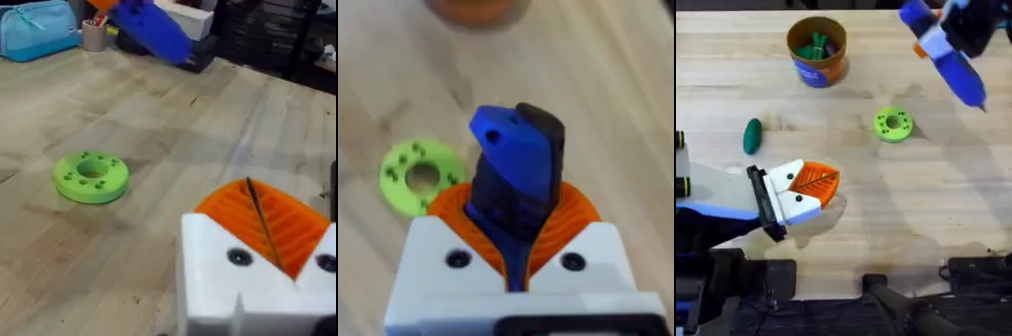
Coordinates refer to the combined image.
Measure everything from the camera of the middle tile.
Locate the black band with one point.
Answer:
(501, 194)

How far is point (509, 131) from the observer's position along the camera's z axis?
158 millimetres

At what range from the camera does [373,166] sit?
373mm

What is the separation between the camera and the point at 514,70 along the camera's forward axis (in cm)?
41.1

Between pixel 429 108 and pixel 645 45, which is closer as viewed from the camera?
pixel 429 108

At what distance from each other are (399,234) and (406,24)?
235 mm

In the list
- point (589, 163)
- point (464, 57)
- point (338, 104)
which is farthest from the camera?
point (589, 163)

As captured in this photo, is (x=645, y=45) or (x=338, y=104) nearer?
(x=338, y=104)

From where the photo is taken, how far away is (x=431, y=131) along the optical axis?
0.388 metres

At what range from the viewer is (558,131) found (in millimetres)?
163

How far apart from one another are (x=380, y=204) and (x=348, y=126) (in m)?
0.091

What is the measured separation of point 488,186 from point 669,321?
17.88 inches

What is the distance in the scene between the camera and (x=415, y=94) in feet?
1.254

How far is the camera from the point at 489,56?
403mm

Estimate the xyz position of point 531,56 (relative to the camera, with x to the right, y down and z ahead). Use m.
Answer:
(0.031, -0.137, 0.417)

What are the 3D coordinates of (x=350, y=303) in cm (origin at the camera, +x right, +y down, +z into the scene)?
(-17.0, 14.8, 37.4)

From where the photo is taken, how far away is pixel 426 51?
38.4cm

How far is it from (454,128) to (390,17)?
13.9 centimetres
